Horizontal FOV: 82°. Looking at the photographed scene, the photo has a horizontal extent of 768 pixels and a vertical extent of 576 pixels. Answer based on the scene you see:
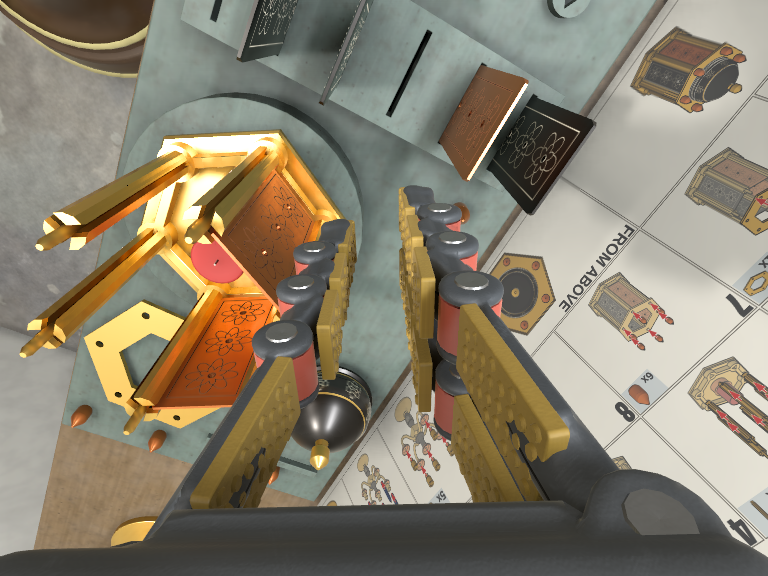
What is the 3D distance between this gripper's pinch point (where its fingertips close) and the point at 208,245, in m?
0.181

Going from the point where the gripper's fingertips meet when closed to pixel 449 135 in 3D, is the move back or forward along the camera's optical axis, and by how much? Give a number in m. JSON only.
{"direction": "forward", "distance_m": 0.148}

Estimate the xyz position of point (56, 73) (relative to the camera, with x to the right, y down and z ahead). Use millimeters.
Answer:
(-801, -524, 1087)

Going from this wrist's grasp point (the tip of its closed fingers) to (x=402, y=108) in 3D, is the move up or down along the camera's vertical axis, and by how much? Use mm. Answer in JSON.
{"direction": "up", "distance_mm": 120}

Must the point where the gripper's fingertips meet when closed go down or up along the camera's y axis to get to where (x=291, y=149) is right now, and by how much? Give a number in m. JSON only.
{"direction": "up", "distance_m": 0.092}

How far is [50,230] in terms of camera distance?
0.689 feet

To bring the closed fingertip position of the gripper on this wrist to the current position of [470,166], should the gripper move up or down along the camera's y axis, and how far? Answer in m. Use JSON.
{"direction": "up", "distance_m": 0.057}

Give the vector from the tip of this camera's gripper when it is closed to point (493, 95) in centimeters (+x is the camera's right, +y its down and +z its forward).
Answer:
(6.7, -10.2, 9.1)

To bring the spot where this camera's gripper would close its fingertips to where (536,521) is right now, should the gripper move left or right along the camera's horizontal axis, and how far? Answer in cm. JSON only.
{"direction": "right", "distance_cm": 2.1}

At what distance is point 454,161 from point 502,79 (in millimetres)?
53

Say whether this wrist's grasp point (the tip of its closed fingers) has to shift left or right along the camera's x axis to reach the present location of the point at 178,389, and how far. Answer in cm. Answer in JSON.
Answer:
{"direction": "left", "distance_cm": 12.6}

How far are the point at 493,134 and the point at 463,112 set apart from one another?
3.23 inches

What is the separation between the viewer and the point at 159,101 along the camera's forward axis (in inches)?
13.75

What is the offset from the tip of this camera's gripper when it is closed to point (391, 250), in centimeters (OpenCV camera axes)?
(1.0, -2.4, 24.5)

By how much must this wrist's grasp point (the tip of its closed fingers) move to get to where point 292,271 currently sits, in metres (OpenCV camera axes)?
(-0.052, 0.001, 0.097)

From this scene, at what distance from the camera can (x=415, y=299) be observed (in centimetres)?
11.7

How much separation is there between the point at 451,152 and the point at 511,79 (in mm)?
62

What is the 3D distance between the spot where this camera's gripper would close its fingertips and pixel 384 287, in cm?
26.4

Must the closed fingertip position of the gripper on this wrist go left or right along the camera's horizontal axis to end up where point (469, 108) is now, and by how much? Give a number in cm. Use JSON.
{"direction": "right", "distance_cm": 6.0}

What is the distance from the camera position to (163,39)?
329mm
